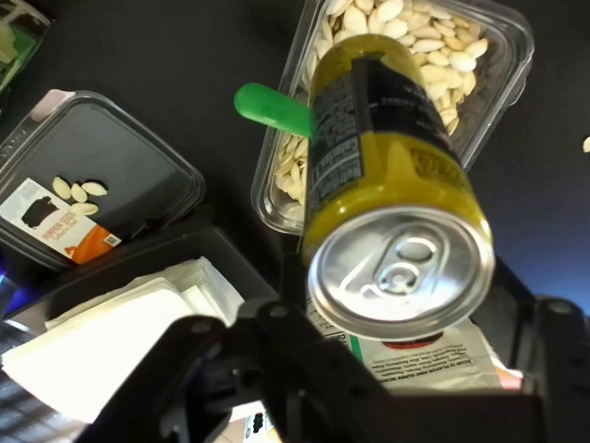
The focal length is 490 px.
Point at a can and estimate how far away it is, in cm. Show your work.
Pixel: (399, 159)
Endpoints: (303, 225), (456, 157)
Size in pixels = sqrt((456 - 303)^2 + (225 - 157)^2) = 167 px
Real size: about 5.1 cm
Distance = focal length * real size / size in pixels = 490 * 5.1 / 167 = 15.0 cm
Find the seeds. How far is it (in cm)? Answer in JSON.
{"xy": [453, 56], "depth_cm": 31.3}
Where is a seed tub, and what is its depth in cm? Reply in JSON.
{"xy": [499, 87], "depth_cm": 30.7}
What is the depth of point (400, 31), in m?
0.30
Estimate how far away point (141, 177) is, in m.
0.40
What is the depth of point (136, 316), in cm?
37.3
